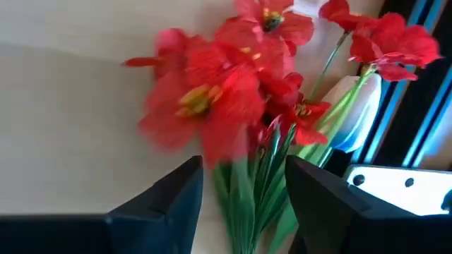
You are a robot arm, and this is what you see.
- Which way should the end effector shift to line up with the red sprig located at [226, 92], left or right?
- Left.
